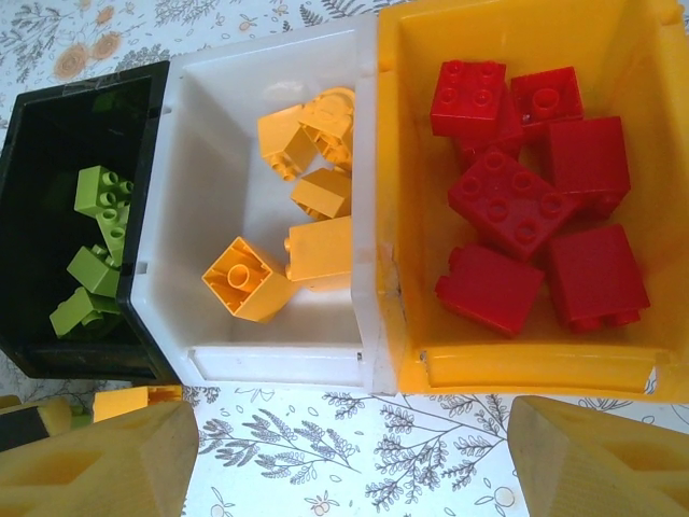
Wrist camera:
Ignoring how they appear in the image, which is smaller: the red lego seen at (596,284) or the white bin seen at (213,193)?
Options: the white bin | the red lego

the red lego

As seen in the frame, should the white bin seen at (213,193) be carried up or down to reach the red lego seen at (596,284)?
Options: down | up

down

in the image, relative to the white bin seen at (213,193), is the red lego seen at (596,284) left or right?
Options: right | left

right

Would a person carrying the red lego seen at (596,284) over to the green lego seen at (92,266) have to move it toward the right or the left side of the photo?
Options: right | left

left

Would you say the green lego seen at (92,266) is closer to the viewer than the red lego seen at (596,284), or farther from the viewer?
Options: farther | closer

farther

